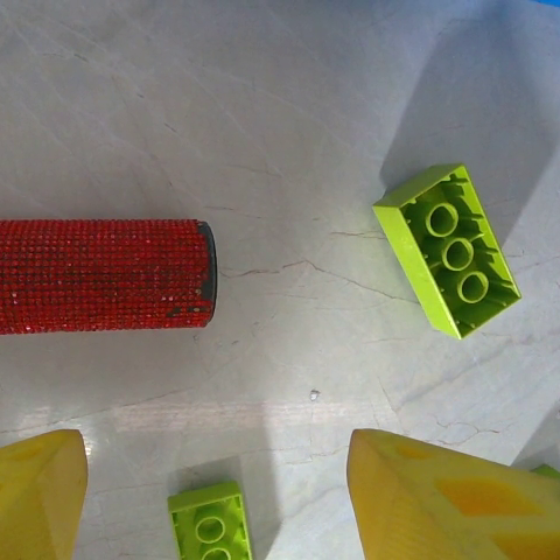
Q: Side offset from my fingertips to the lime-green lego near (433,218) (centimetres)?
A: 8.8 cm right.
Q: Along the direction of approach, how far does the lime-green lego near (433,218) lie ahead of the tips (centimetres)?
A: ~10.8 cm.
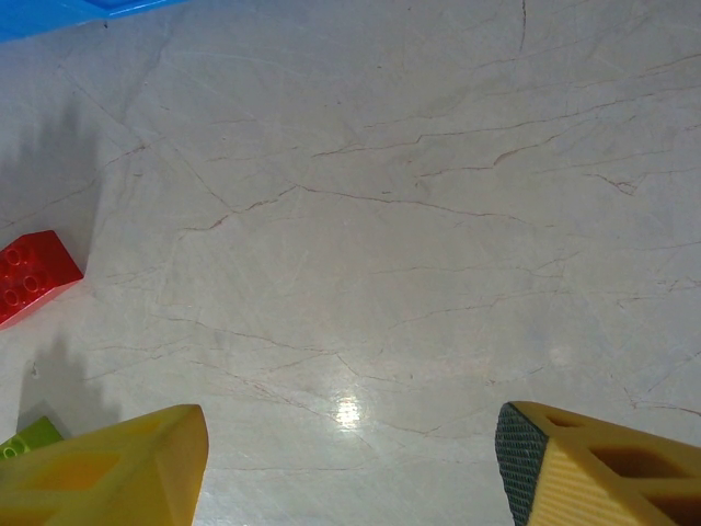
Q: Side offset from my fingertips to the lime-green lego near (39,435) (centimetres)?
A: 18.8 cm left.
Q: Along the direction of approach, how far does the lime-green lego near (39,435) lie ahead of the tips (centimetres)?
A: ~11.8 cm.
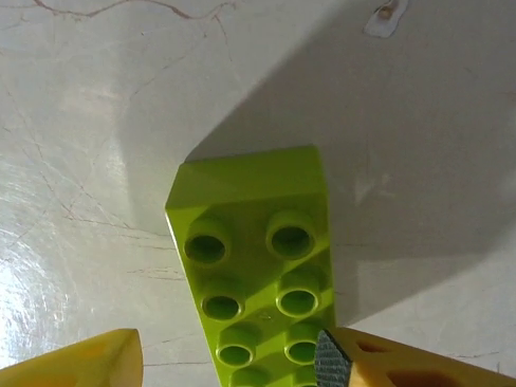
Q: Side offset from my fingertips to the lime-green lego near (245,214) (centimetres)?
A: 0.3 cm right.
